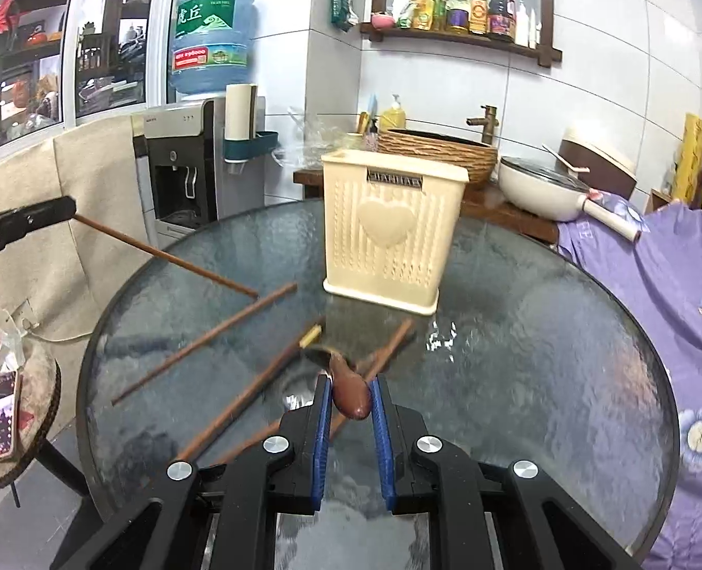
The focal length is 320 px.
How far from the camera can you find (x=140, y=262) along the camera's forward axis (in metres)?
1.00

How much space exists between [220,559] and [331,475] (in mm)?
169

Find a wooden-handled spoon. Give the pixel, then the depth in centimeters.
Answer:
(350, 400), 11.2 centimeters

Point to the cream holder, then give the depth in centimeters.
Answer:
(392, 237), 31.6 centimeters

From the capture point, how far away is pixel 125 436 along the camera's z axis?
0.18 m

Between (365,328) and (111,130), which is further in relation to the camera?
(111,130)

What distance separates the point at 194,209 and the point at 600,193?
50.11 inches

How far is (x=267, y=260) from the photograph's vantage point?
1.433 feet

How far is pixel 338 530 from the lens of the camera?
0.15 m

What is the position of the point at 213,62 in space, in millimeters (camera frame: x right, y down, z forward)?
(-403, -669, 711)

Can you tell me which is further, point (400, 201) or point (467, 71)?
point (467, 71)

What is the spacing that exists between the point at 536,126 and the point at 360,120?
0.70 metres

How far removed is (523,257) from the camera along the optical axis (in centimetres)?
51.5

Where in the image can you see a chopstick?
[164,256]

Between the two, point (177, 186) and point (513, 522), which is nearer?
point (513, 522)

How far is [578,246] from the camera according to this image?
26.28 inches

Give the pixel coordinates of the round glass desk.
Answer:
[531, 340]

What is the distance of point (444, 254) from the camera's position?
31.1cm

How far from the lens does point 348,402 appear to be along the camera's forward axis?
112mm

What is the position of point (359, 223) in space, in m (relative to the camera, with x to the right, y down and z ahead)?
(0.008, -0.063, 0.322)

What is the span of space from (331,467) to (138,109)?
1247mm
